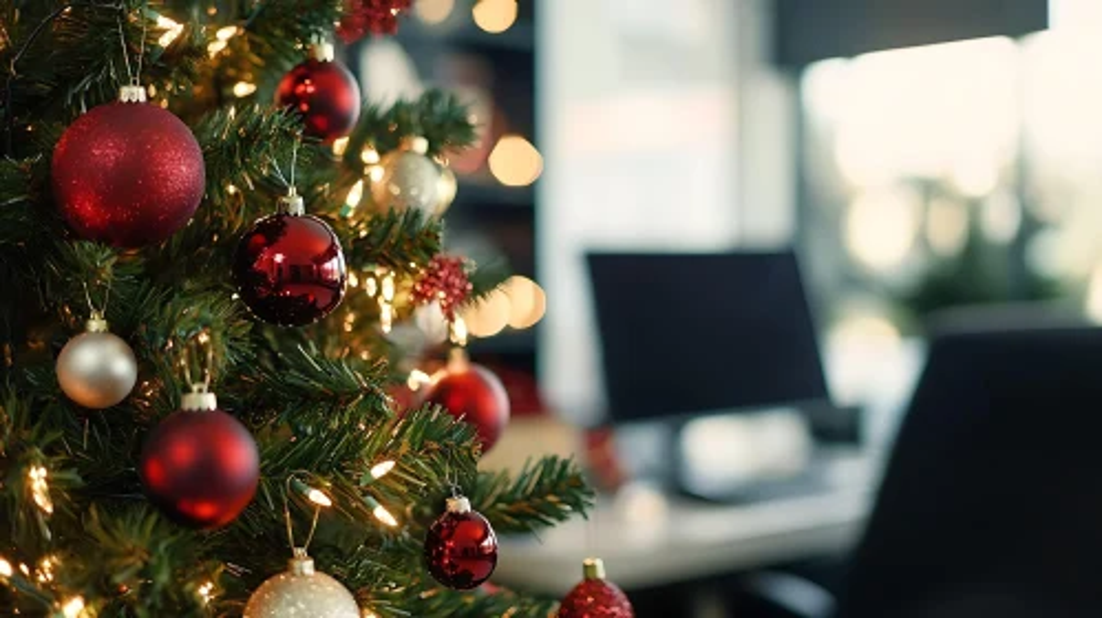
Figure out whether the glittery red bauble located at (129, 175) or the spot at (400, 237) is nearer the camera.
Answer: the glittery red bauble located at (129, 175)
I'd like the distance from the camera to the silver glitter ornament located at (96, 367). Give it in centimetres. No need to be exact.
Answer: around 103 centimetres
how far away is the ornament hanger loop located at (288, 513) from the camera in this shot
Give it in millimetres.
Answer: around 1080 millimetres
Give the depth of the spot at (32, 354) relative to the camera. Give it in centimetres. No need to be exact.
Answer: around 114 centimetres
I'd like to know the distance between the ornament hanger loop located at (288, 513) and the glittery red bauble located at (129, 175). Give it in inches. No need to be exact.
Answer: around 8 inches
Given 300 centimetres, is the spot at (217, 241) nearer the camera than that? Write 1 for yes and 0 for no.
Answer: 1
